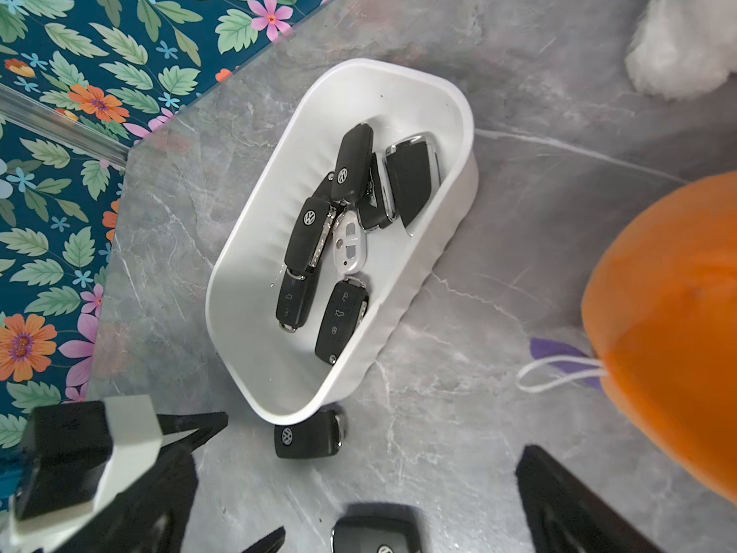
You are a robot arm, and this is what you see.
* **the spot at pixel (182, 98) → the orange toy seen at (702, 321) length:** 677 millimeters
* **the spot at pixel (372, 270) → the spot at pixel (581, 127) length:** 168 millimeters
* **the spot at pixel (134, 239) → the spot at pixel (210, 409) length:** 350 millimeters
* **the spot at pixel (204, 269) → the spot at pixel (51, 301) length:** 405 millimeters
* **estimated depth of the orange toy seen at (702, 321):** 109 millimeters
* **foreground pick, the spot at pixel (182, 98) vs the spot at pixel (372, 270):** The spot at pixel (372, 270)
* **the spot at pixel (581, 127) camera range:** 226 millimeters
